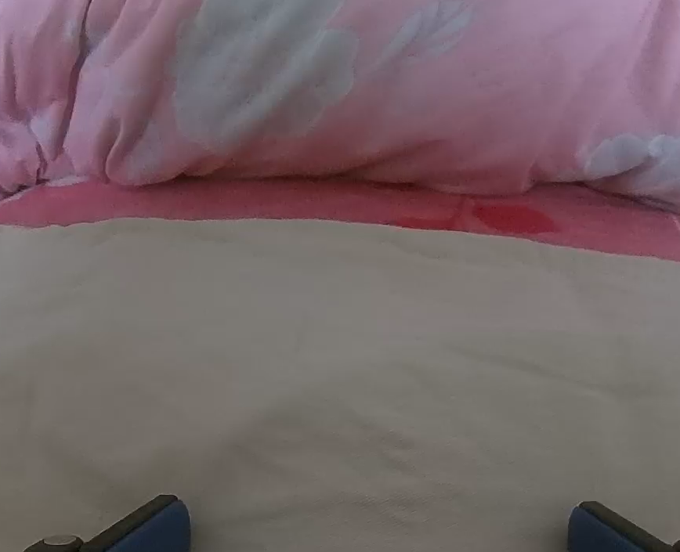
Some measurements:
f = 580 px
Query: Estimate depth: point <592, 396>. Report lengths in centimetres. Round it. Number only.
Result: 17
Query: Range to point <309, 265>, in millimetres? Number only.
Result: 244
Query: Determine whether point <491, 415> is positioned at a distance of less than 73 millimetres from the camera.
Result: nope
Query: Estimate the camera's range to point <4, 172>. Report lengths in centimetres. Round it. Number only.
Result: 39
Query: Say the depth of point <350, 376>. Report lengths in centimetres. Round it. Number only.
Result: 18
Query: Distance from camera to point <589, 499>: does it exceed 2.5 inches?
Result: yep
